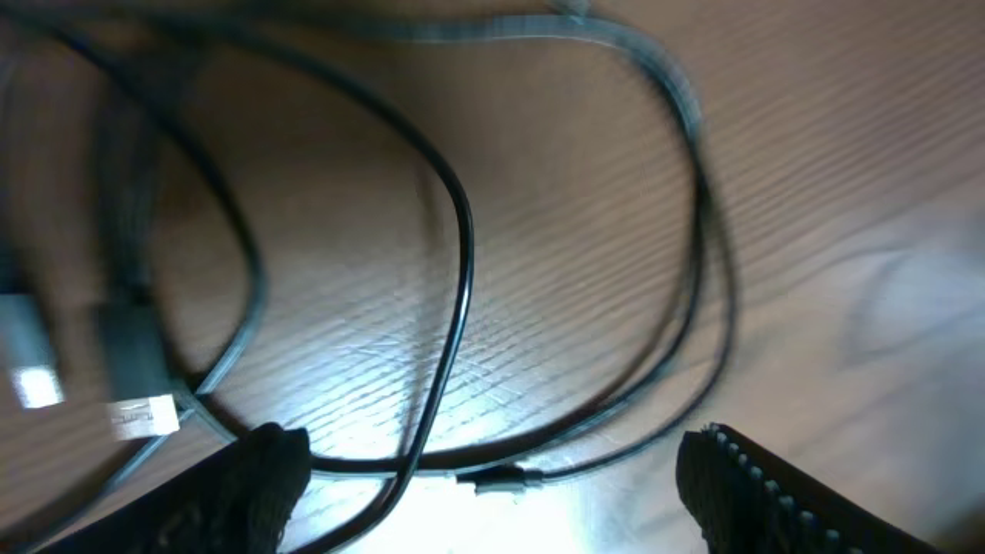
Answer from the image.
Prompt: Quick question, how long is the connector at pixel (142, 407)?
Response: The longest measurement of the connector at pixel (142, 407) is around 4 cm.

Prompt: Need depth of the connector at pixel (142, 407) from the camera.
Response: Relative to the camera, the connector at pixel (142, 407) sits at a depth of 14 cm.

